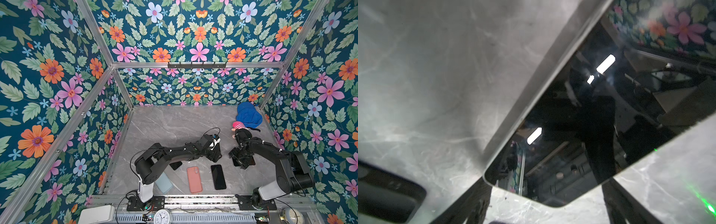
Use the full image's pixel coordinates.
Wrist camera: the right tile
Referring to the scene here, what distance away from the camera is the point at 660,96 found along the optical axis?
6.1cm

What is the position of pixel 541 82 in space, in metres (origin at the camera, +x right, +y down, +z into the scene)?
(-0.002, -0.012, 0.063)

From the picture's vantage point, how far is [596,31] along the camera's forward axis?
51mm

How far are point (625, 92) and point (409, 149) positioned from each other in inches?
5.79

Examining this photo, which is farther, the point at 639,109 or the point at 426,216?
the point at 426,216

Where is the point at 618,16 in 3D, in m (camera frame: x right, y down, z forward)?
(0.028, -0.033, 0.048)

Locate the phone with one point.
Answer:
(581, 120)

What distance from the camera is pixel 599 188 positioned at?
0.10 m

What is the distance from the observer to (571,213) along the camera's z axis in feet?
0.42

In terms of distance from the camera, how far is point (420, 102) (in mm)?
72

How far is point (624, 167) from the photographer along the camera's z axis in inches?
3.27

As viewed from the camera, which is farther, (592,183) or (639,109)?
(592,183)

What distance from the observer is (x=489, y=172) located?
0.305 ft

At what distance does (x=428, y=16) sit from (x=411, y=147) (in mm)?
87

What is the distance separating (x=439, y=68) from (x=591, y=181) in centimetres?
11.1

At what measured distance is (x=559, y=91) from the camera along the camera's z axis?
0.06m

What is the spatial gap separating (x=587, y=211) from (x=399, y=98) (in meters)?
0.17

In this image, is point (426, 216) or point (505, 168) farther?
point (426, 216)
